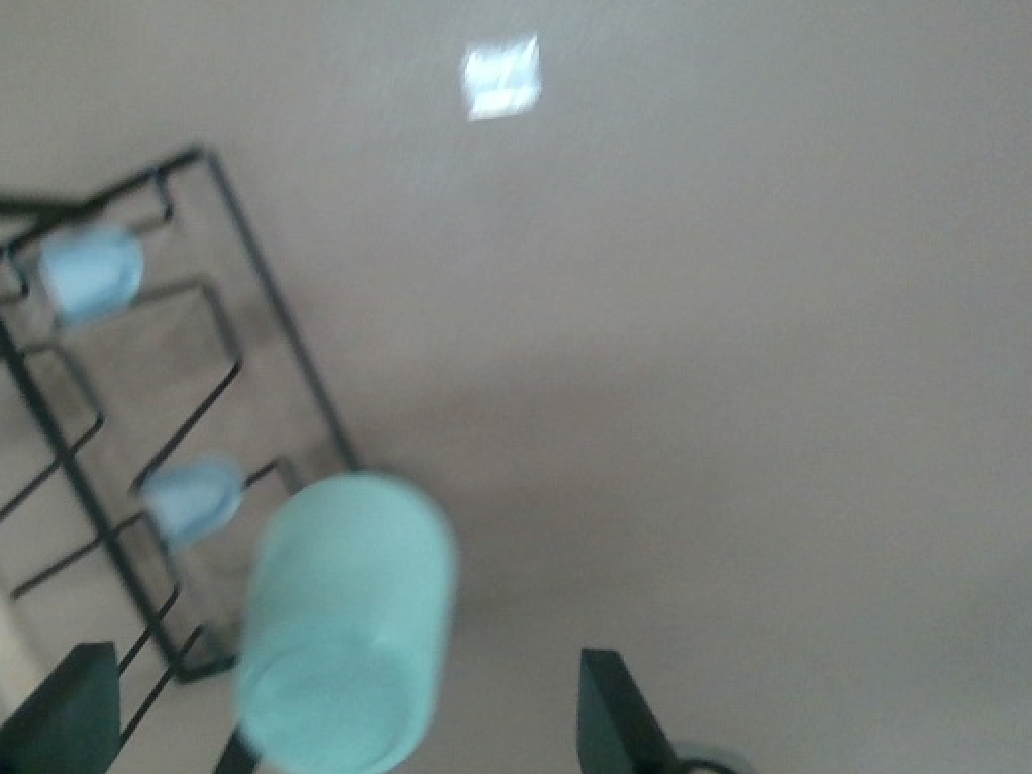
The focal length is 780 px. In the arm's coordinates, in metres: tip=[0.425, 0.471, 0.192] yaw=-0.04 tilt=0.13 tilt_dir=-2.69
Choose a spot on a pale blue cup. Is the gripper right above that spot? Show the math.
Pale blue cup: pixel (354, 574)
Going straight down, the gripper lands at: (428, 433)
Offset right in the image ≈ -0.016 m
Offset up in the image ≈ -0.020 m
Image right, in the arm's axes = (cos(yaw), sin(yaw)) = (cos(-0.04), sin(-0.04)) = (0.999, -0.040)
Image up, in the arm's axes = (-sin(yaw), cos(yaw)) = (0.040, 0.999)
Move = offset right * image right + offset up * image up = -0.016 * (0.999, -0.040) + (-0.020) * (0.040, 0.999) = (-0.017, -0.019) m
Target = tip + move = (0.425, 0.471) + (-0.017, -0.019) = (0.408, 0.452) m
Length of the move = sqrt((-0.017)^2 + (-0.019)^2) = 0.025 m
Lined up (within 0.02 m)? 0.025 >= 0.02, so no
